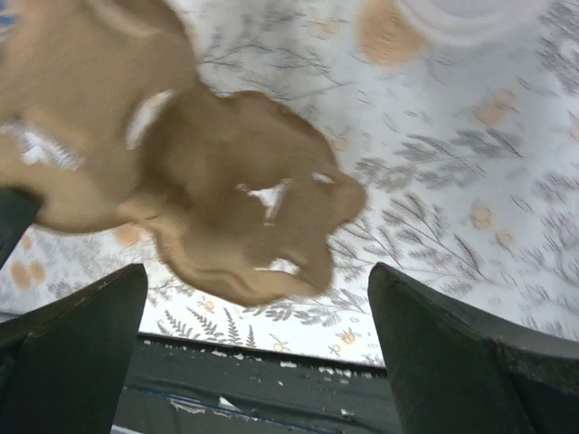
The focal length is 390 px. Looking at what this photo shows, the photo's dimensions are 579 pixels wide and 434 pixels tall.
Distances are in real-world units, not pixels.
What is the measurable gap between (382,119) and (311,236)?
11.8cm

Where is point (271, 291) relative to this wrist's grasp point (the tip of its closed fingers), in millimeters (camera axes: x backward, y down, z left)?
(-40, 16, -4)

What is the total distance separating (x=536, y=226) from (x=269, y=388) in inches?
9.64

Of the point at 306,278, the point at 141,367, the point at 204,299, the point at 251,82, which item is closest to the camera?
the point at 306,278

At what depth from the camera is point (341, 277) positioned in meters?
0.297

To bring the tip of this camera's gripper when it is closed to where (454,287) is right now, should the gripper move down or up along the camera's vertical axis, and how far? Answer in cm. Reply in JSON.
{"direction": "down", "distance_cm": 2.6}

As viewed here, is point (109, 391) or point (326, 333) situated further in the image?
point (326, 333)

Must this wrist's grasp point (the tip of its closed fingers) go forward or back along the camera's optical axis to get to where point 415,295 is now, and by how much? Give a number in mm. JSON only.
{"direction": "back", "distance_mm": 37}

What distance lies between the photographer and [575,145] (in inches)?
8.84

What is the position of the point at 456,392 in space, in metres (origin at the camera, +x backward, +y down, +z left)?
(-0.087, 0.038, -0.036)

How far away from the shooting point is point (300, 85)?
277mm

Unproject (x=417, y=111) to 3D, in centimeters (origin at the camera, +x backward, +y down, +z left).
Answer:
(-25.1, -6.6, -7.9)

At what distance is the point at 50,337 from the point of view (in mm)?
79

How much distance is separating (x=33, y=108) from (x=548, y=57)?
0.246 meters

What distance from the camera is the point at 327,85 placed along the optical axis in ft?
0.883

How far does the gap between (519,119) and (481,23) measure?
58 millimetres

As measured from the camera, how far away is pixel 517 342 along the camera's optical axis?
0.078 meters

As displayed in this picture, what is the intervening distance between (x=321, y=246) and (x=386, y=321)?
0.195 ft

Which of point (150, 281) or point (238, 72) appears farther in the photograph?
point (150, 281)

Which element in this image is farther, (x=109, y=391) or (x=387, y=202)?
(x=387, y=202)

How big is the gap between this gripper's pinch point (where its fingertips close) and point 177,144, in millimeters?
60

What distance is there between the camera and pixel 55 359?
0.264 ft

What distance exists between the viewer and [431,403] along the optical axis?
0.323 ft

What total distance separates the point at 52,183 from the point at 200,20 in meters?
0.219

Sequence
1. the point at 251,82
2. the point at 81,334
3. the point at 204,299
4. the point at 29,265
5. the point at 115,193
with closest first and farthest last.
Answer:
the point at 81,334, the point at 115,193, the point at 251,82, the point at 204,299, the point at 29,265

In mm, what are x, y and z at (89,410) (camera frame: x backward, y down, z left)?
(-96, 50, 52)

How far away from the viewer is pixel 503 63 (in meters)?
0.229
